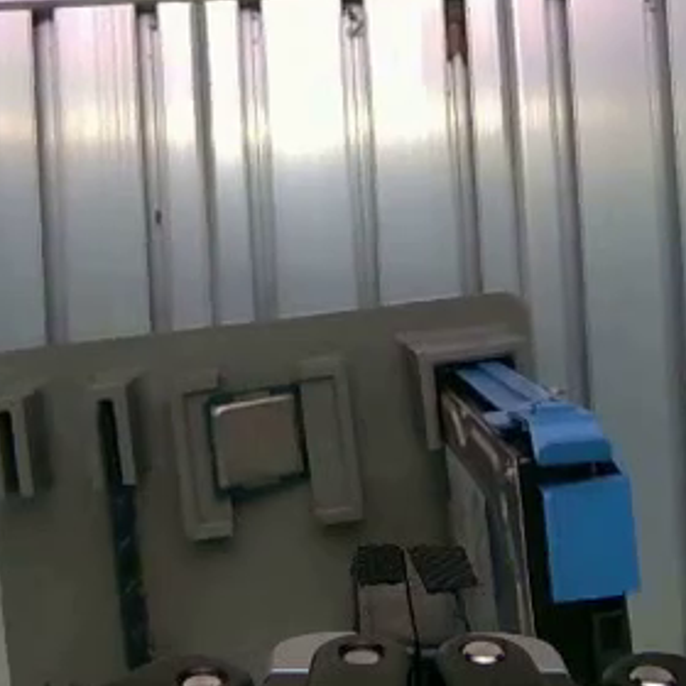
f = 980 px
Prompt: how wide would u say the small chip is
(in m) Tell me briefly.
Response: My estimate is 0.032 m.

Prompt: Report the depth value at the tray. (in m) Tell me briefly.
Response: Roughly 0.360 m.

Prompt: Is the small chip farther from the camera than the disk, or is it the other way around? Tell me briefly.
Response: It's the small chip.

